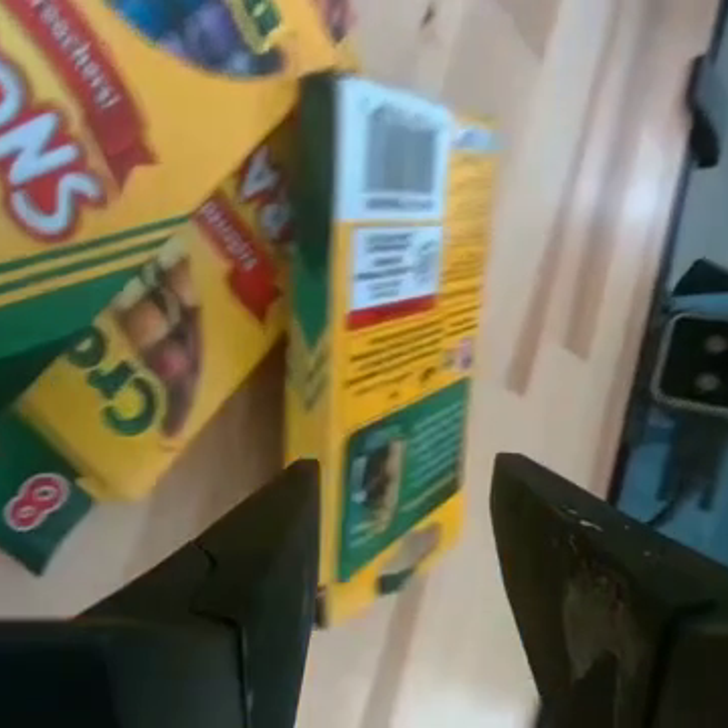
Operator: What horizontal-and-vertical displacement aligns the gripper with the narrow box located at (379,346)? Give it in centimetres. Roughly is fine. Number only. Count left and up as positive.
Robot: 0, 1
Operator: How far in the gripper's pointing direction does the narrow box lie beyond the fingertips? Give it in centimetres. Roughly is fine. Number only.
Robot: 4
